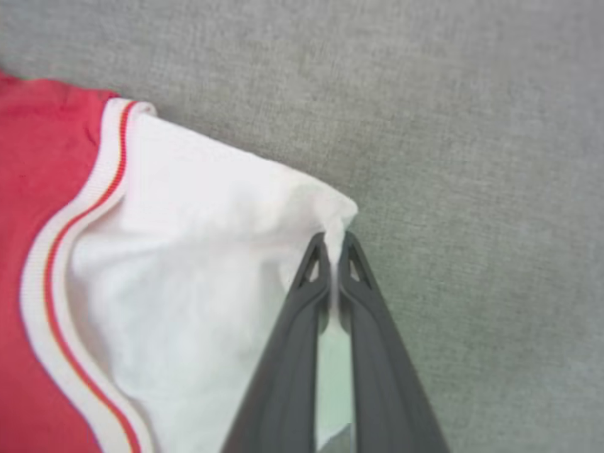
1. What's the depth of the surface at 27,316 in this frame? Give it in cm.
10.4
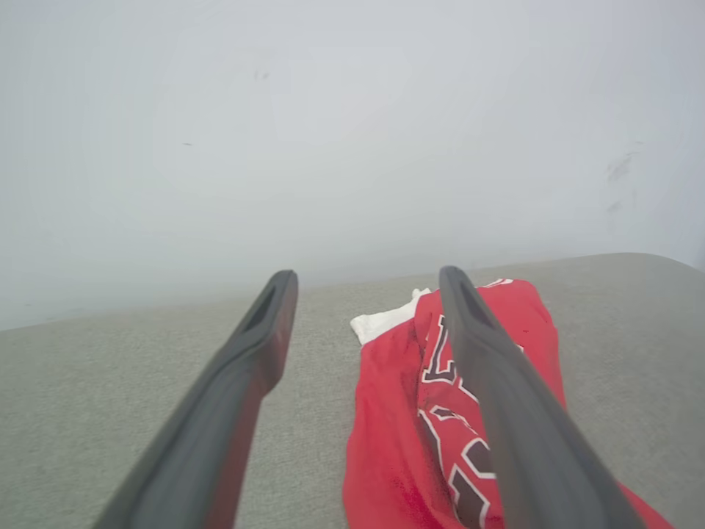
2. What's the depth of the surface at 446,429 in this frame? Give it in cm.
23.3
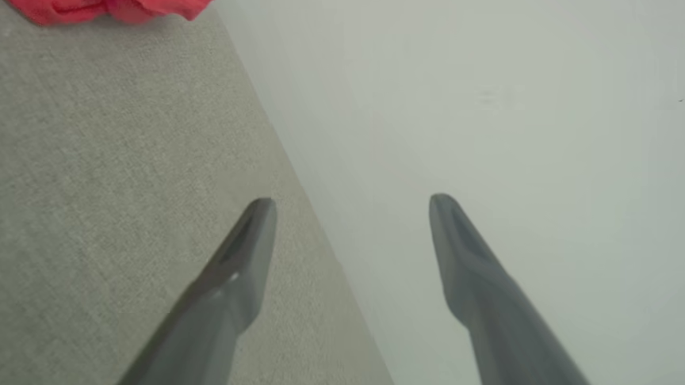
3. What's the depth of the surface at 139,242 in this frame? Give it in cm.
20.3
